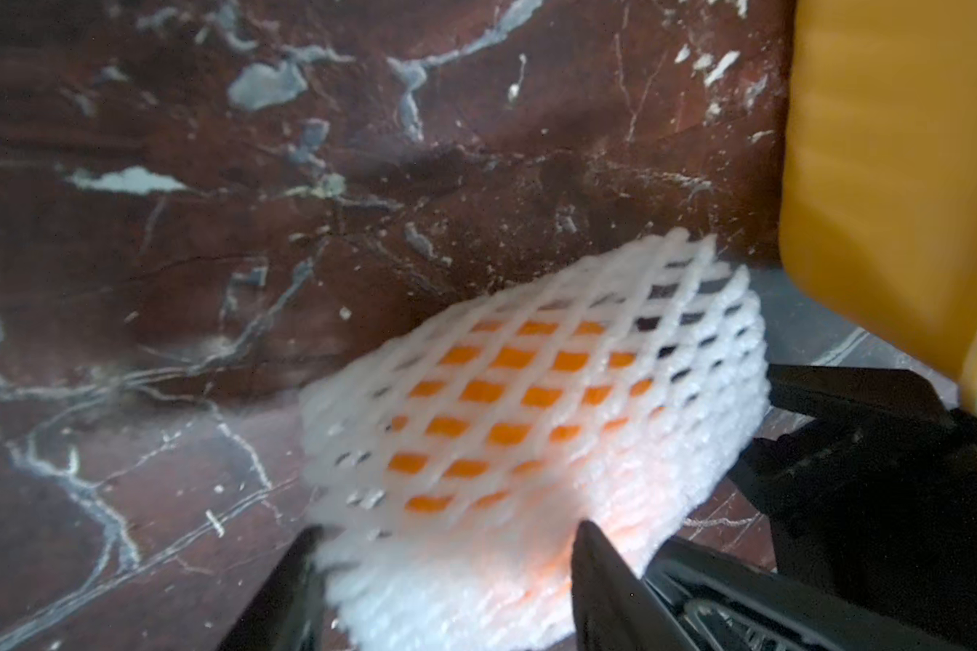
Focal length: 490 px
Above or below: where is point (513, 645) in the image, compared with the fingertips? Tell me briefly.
In the image, point (513, 645) is below the fingertips.

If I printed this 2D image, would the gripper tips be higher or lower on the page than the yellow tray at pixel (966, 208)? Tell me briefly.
The gripper tips are lower in the 2D image.

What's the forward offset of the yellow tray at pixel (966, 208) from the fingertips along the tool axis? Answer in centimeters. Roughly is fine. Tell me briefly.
About 4 centimeters along the axis.

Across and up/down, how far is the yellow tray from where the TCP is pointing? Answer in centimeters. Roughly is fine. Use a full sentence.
The move is 12 centimeters to the right and 5 centimeters up.

